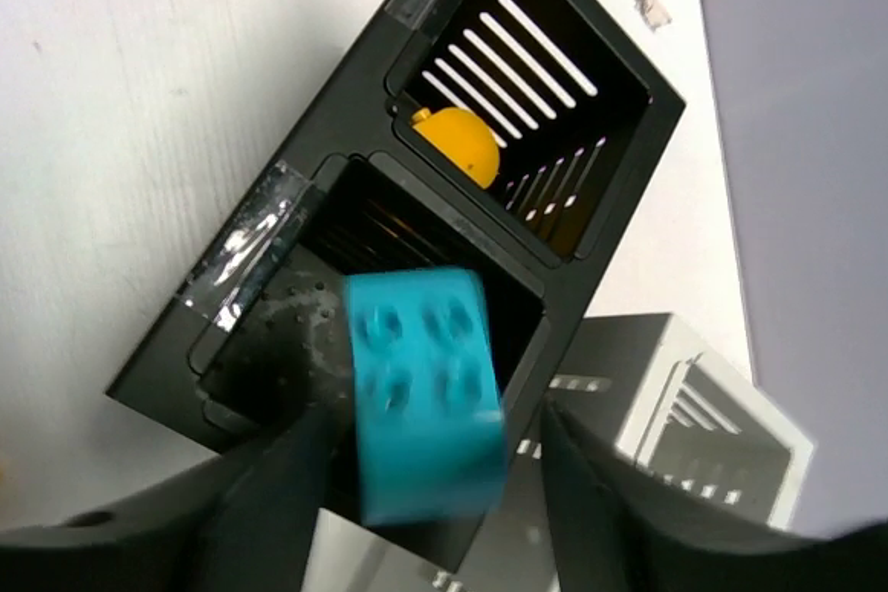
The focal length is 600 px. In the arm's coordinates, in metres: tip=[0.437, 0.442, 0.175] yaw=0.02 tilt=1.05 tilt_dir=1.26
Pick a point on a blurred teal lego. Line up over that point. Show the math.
Blurred teal lego: at (425, 390)
Going straight down, the gripper lands at: (433, 412)
Offset right in the image ≈ -0.009 m
Offset up in the image ≈ 0.005 m
Image right, in the arm's axes = (cos(yaw), sin(yaw)) = (cos(0.02), sin(0.02)) = (1.000, 0.020)
Image up, in the arm's axes = (-sin(yaw), cos(yaw)) = (-0.020, 1.000)
Move = offset right · image right + offset up · image up = -0.009 · (1.000, 0.020) + 0.005 · (-0.020, 1.000) = (-0.009, 0.005) m
New position = tip + move = (0.437, 0.442) + (-0.009, 0.005) = (0.428, 0.447) m
Distance to move = √((-0.009)² + 0.005²) = 0.010 m
Lined up before the move (within 0.02 m)? 0.010 < 0.02, so yes
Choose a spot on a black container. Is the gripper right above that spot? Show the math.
Black container: at (610, 201)
Going straight down, the gripper lands at: (433, 412)
Offset right in the image ≈ 0.074 m
Offset up in the image ≈ 0.072 m
Image right, in the arm's axes = (cos(yaw), sin(yaw)) = (cos(0.02), sin(0.02)) = (1.000, 0.020)
Image up, in the arm's axes = (-sin(yaw), cos(yaw)) = (-0.020, 1.000)
Move = offset right · image right + offset up · image up = 0.074 · (1.000, 0.020) + 0.072 · (-0.020, 1.000) = (0.073, 0.073) m
New position = tip + move = (0.437, 0.442) + (0.073, 0.073) = (0.510, 0.515) m
Distance to move = √(0.073² + 0.073²) = 0.103 m
Lined up (within 0.02 m)? 0.103 ≥ 0.02, so no
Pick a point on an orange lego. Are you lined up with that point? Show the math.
Orange lego: at (459, 141)
Going straight down, the gripper lands at: (433, 412)
Offset right in the image ≈ 0.053 m
Offset up in the image ≈ 0.113 m
Image right, in the arm's axes = (cos(yaw), sin(yaw)) = (cos(0.02), sin(0.02)) = (1.000, 0.020)
Image up, in the arm's axes = (-sin(yaw), cos(yaw)) = (-0.020, 1.000)
Move = offset right · image right + offset up · image up = 0.053 · (1.000, 0.020) + 0.113 · (-0.020, 1.000) = (0.051, 0.114) m
New position = tip + move = (0.437, 0.442) + (0.051, 0.114) = (0.488, 0.556) m
Distance to move = √(0.051² + 0.114²) = 0.125 m
Lined up (within 0.02 m)? 0.125 ≥ 0.02, so no
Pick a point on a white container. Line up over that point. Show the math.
White container: at (665, 413)
Going straight down, the gripper lands at: (433, 412)
Offset right in the image ≈ 0.103 m
Offset up in the image ≈ -0.002 m
Image right, in the arm's axes = (cos(yaw), sin(yaw)) = (cos(0.02), sin(0.02)) = (1.000, 0.020)
Image up, in the arm's axes = (-sin(yaw), cos(yaw)) = (-0.020, 1.000)
Move = offset right · image right + offset up · image up = 0.103 · (1.000, 0.020) + (-0.002) · (-0.020, 1.000) = (0.103, 0.000) m
New position = tip + move = (0.437, 0.442) + (0.103, 0.000) = (0.540, 0.442) m
Distance to move = √(0.103² + 0.000²) = 0.103 m
Lined up before the move (within 0.02 m)? 0.103 ≥ 0.02, so no
